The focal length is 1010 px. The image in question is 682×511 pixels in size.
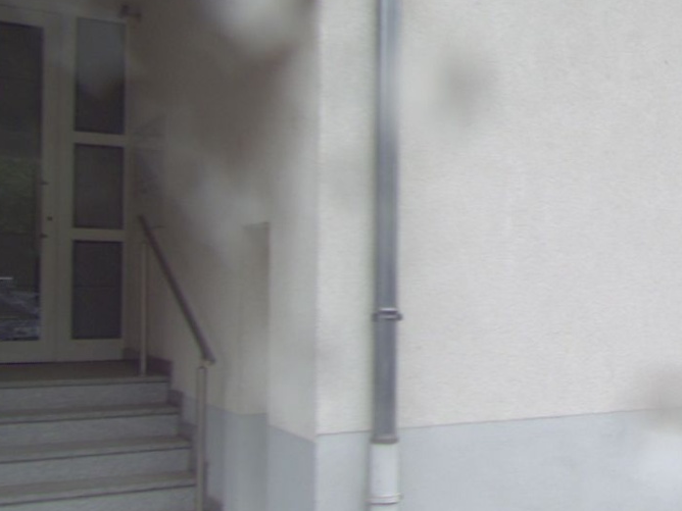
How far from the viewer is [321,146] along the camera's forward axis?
4.26 m

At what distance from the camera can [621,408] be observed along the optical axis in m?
4.81

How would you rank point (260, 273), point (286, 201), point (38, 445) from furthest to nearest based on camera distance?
point (38, 445), point (260, 273), point (286, 201)

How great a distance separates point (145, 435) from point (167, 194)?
1465mm

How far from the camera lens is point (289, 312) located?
4588 millimetres

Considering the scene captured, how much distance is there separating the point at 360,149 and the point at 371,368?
0.89 metres

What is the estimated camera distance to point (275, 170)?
4772 millimetres

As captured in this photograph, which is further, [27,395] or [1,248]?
[1,248]

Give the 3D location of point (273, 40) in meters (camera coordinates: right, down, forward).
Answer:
(-0.29, -0.95, 4.85)

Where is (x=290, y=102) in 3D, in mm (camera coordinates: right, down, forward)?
(-199, -648, 4602)

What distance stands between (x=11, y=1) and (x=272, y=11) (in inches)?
128

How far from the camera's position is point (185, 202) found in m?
6.25

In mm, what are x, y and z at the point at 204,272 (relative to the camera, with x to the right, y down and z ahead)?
(-718, 95, 5852)

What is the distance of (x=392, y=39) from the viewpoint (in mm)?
4222

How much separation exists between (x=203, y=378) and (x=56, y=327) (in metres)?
2.04

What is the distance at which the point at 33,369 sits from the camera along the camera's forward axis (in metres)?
7.09

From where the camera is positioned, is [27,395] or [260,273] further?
[27,395]

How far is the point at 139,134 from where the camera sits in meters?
7.62

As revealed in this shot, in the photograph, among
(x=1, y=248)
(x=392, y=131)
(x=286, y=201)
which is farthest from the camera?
(x=1, y=248)

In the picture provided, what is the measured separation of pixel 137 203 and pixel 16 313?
1.07 meters

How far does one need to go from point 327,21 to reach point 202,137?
1.82 metres

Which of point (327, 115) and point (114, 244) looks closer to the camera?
point (327, 115)

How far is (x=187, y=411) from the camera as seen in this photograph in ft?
20.1
